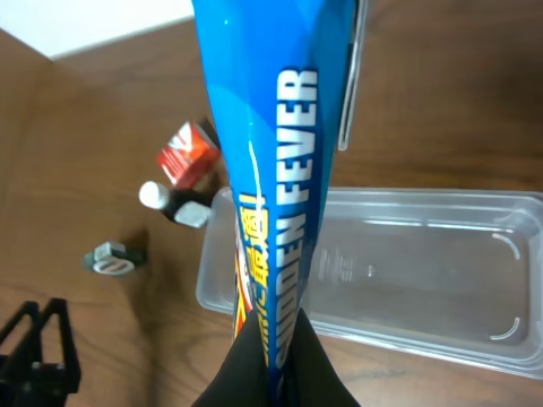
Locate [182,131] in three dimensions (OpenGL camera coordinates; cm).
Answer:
(-13.6, 11.0, -56.4)

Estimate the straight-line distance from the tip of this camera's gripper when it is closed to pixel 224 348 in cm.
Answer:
41.6

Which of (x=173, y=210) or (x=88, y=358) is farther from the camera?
(x=88, y=358)

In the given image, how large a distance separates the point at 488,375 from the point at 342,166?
0.875 feet

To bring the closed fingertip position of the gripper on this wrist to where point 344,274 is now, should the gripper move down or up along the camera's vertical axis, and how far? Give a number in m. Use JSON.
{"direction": "down", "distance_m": 0.047}

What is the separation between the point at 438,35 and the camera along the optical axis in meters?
0.445

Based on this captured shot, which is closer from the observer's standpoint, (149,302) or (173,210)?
(173,210)

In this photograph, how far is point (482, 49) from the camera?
1.362ft

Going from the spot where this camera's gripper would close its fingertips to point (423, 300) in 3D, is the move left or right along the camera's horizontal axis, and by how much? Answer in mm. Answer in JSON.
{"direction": "right", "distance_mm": 157}

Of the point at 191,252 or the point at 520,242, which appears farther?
the point at 191,252

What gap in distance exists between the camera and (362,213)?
431mm

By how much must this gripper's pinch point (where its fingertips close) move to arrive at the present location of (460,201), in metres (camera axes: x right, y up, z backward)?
(0.175, 0.036, -0.243)

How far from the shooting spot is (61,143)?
800 mm

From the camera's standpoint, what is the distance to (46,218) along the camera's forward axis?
750mm

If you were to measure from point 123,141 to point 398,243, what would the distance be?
20.93 inches

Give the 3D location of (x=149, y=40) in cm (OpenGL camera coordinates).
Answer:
(-24.4, 32.9, -73.6)

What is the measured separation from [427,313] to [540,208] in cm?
15.2

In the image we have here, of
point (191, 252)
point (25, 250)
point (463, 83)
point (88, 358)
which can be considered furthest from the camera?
point (25, 250)

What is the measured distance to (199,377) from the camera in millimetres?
483

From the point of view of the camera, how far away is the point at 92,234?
666 millimetres

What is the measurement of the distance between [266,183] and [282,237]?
0.42 inches

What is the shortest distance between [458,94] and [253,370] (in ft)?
1.448

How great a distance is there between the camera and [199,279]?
1.530 feet

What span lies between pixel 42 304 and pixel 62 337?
15.28 inches

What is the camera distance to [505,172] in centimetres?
37.2

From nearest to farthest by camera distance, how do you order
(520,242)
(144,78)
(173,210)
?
(520,242) → (173,210) → (144,78)

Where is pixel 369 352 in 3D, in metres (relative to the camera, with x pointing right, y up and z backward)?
(0.105, -0.159, -0.390)
